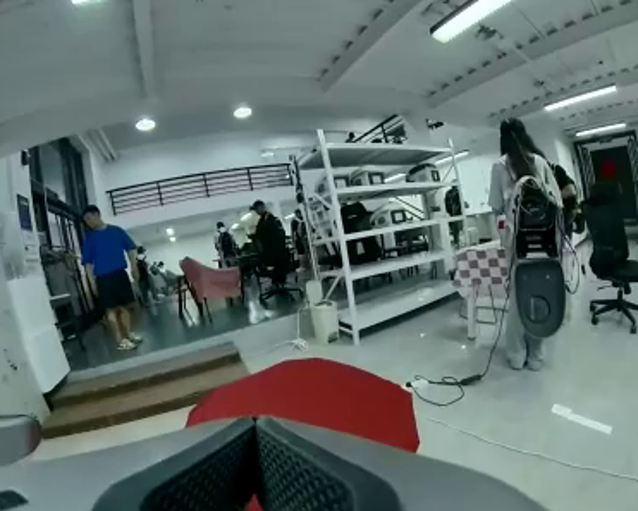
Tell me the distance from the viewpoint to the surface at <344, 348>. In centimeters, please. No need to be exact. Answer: 225 cm
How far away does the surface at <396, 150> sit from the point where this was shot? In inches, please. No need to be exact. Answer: 106 in
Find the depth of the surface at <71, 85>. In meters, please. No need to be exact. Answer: 1.41 m
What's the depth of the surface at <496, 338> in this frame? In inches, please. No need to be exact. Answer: 77 in
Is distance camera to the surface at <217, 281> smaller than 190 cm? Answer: No
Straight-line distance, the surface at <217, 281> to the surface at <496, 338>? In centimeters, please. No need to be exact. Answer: 289 cm
